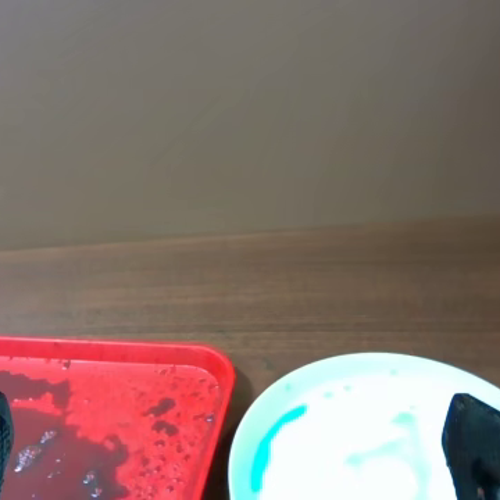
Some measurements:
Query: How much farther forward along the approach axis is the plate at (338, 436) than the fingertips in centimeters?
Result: 14.9 centimeters
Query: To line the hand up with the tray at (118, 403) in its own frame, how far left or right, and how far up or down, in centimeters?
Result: 8.8 centimeters to the left, 19.0 centimeters down
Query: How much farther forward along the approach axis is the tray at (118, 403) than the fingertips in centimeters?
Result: 20.2 centimeters
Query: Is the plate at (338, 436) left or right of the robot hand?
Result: right
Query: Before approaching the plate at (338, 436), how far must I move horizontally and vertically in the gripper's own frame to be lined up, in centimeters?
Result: 7.3 centimeters to the right, 16.8 centimeters down
